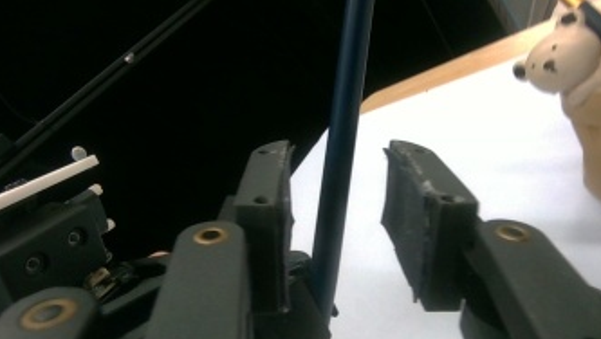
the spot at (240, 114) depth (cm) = 131.5
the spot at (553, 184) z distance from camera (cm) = 23.9
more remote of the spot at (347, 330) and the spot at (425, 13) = spot at (425, 13)
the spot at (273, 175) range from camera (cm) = 9.1
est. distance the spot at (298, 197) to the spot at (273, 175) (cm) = 41.7
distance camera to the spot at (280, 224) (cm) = 8.0
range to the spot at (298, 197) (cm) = 50.6
